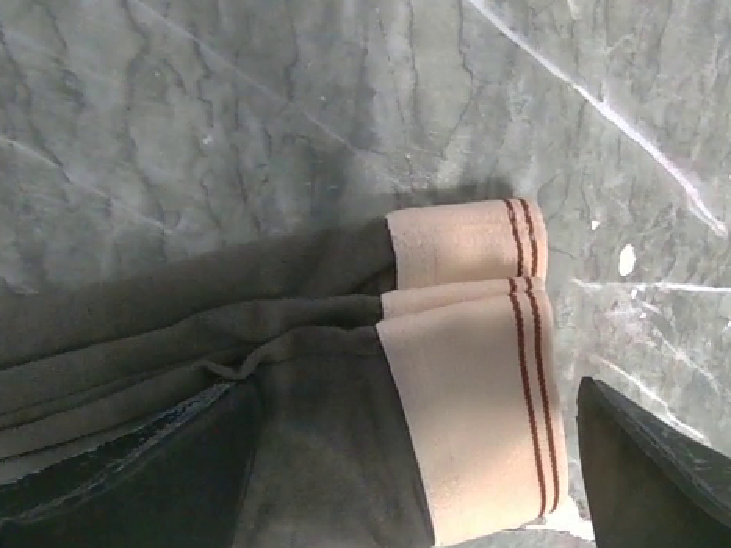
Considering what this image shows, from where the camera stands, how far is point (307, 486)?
151 mm

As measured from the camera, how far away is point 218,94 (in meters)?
0.138

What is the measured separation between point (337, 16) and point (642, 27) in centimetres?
7.3

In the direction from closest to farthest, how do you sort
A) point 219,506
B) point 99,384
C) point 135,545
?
point 135,545 < point 219,506 < point 99,384

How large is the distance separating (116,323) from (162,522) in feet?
0.181

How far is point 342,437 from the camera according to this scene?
14.7 cm

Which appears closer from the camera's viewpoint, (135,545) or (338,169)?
(135,545)

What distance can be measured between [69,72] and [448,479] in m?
0.110

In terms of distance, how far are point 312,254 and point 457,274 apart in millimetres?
32

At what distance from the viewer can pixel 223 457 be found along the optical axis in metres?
0.129

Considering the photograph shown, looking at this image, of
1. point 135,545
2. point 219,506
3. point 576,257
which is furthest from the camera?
point 576,257

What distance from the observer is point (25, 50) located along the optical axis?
0.128m

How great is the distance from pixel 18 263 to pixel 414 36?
91mm

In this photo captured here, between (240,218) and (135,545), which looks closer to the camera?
(135,545)

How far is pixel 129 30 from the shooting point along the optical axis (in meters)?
0.131

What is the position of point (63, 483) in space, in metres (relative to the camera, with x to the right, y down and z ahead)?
(-0.038, 0.027, 0.089)

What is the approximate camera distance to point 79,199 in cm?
13.8

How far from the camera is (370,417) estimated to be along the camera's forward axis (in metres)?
0.144

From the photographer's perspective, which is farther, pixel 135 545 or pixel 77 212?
pixel 77 212

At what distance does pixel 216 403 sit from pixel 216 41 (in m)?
0.069

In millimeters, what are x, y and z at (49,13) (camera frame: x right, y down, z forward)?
(-55, -45, 128)

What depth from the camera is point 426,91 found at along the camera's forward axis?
14.8 cm

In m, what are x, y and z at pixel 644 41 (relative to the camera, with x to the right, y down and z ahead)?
(0.066, -0.055, 0.157)
